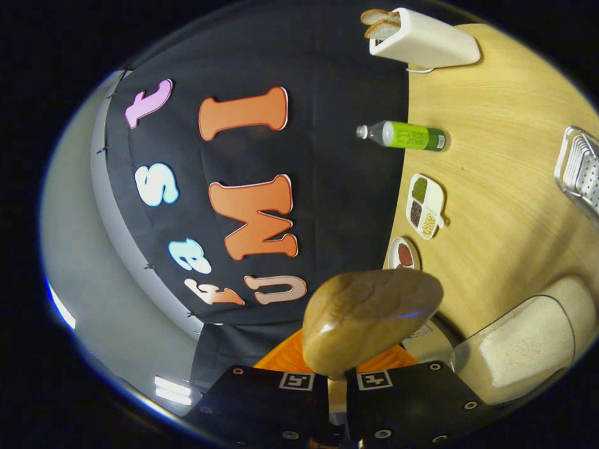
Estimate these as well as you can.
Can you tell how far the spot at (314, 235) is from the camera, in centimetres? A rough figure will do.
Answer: 74
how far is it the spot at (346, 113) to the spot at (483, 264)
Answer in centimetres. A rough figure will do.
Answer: 55
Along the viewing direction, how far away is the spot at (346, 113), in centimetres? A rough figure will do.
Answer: 49
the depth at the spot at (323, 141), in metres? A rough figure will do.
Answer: 0.55
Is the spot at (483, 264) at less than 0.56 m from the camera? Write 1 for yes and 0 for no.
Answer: 1
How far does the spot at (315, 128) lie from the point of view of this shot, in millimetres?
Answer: 525
